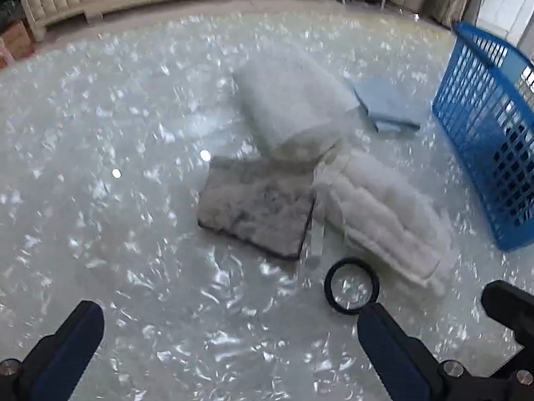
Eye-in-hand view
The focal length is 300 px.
Query: The grey cover at (261, 201): how wide?
Result: 9.2 centimeters
Query: Estimate how far from the lens the grey cover at (261, 201) is.
Result: 24.7 centimeters
